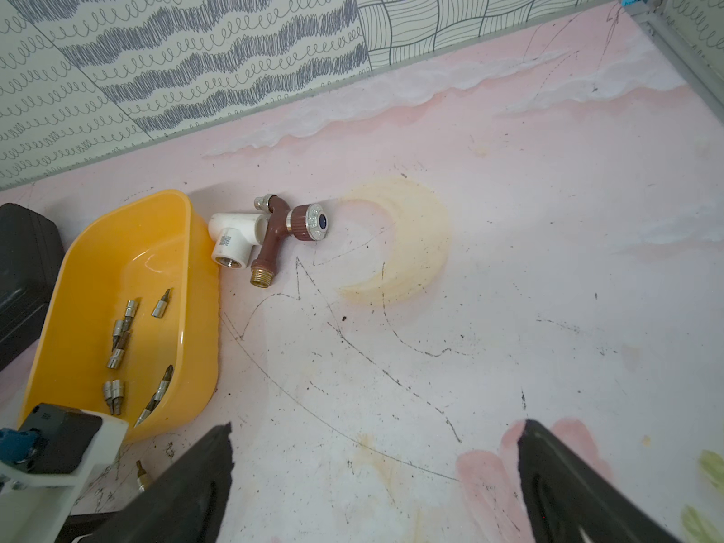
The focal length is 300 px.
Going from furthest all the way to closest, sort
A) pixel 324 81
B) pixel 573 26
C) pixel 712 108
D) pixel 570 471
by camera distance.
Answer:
pixel 324 81, pixel 573 26, pixel 712 108, pixel 570 471

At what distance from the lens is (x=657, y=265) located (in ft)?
0.81

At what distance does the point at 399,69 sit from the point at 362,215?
0.24m

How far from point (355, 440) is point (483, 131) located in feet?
1.10

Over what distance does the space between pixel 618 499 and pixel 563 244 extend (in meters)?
0.26

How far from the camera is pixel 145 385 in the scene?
0.33m

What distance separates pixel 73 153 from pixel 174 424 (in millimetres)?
580

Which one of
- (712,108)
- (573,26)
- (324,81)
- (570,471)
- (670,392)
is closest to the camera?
(570,471)

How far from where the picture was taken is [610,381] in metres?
0.23

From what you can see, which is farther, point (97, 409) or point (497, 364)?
point (97, 409)

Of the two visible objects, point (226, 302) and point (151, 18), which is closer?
point (226, 302)

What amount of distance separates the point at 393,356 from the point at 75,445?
0.22 metres

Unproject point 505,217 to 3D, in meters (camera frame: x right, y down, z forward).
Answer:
(0.145, -0.051, 0.302)

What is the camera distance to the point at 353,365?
0.28 metres

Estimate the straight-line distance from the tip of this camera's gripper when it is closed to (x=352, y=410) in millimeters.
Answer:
185

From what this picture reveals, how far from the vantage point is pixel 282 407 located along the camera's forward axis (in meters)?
0.29

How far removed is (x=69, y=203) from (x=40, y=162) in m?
0.17

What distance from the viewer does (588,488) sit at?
66 millimetres

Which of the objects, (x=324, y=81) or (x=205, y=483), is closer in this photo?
(x=205, y=483)

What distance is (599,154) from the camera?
0.30 metres

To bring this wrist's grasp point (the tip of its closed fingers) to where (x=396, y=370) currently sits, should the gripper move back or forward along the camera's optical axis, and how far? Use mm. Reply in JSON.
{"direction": "forward", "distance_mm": 176}

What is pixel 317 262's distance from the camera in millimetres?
342

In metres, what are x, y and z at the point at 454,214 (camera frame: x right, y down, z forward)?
(0.098, -0.057, 0.319)

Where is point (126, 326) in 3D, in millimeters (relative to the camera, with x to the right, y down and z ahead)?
(-275, 59, 367)

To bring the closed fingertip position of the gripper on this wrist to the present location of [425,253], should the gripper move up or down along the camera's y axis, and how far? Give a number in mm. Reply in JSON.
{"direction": "up", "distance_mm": 67}

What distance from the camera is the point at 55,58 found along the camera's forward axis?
1.437ft

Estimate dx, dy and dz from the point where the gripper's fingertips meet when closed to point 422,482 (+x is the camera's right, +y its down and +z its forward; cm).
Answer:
(4.3, 10.2, 13.9)
